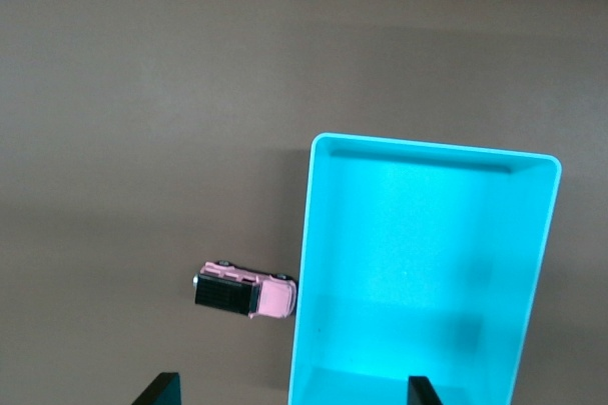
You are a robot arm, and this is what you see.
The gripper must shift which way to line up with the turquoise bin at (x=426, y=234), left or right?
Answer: right
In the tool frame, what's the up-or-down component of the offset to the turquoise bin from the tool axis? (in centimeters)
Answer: up 3.1 centimetres
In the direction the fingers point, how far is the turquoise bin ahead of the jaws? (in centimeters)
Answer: 32.8 centimetres
